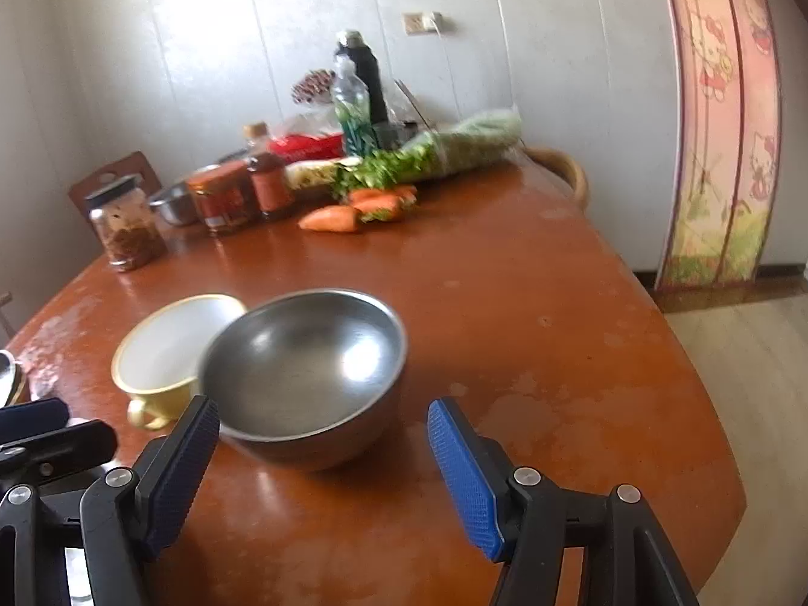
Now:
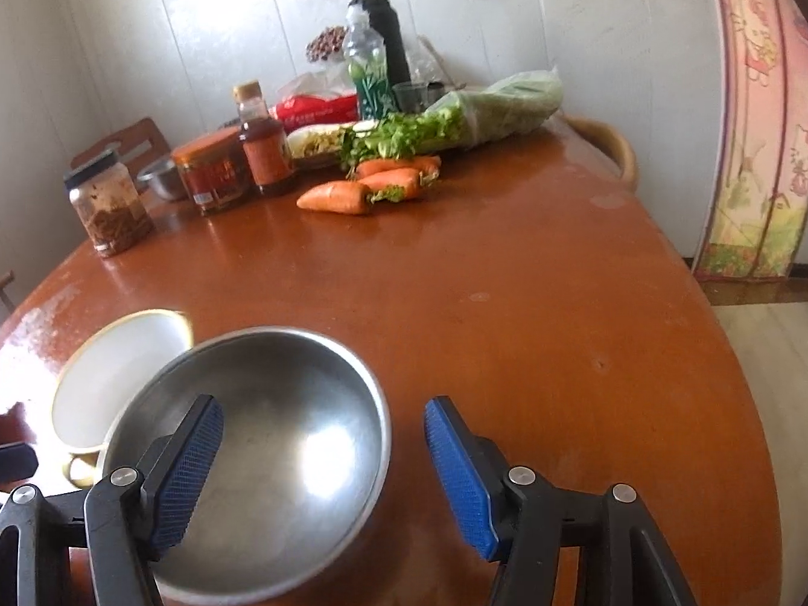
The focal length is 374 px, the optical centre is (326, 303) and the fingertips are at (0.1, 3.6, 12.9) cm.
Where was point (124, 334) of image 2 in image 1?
[176, 315]
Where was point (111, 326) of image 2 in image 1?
[164, 310]
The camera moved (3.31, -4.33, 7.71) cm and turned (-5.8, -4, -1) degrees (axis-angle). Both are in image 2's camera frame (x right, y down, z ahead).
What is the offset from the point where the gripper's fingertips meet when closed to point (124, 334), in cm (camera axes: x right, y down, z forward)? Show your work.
Same point in image 1: (176, 315)
Lens distortion: too large to triangulate
Depth by eye ≈ 23.6 cm
Right of the camera ≈ -14.4 cm
Down from the camera ≈ 2.2 cm
Offset = (right, down, depth) − fingertips = (-14.4, 2.2, 23.6) − (0.1, 3.6, 12.9) = (-14.5, -1.4, 10.7) cm
Between the fingers? no
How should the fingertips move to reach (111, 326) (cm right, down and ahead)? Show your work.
Same point in image 1: (164, 310)
Lens distortion: too large to triangulate
Depth by eye ≈ 23.5 cm
Right of the camera ≈ -15.4 cm
Down from the camera ≈ 1.7 cm
Offset = (right, down, depth) − fingertips = (-15.4, 1.7, 23.5) − (0.1, 3.6, 12.9) = (-15.5, -1.9, 10.6) cm
Between the fingers? no
